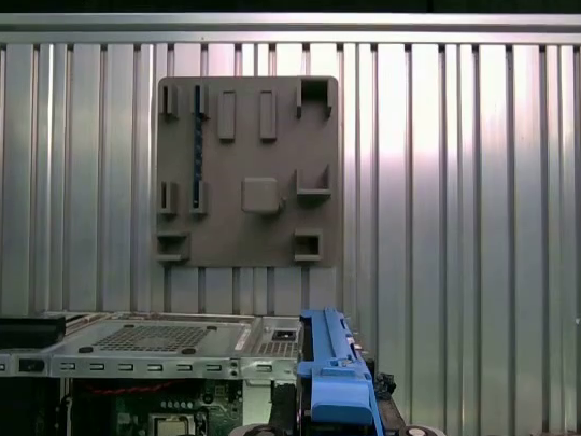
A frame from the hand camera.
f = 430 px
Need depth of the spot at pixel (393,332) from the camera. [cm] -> About 48.2 cm.
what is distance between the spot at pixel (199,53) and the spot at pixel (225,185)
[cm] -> My estimate is 15.9 cm.
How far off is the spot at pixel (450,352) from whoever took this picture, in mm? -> The spot at pixel (450,352) sits about 479 mm away.
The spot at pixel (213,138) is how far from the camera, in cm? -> Roughly 48.7 cm from the viewpoint.
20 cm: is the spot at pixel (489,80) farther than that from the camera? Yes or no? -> Yes.
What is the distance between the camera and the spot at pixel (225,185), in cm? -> About 48.5 cm from the camera.
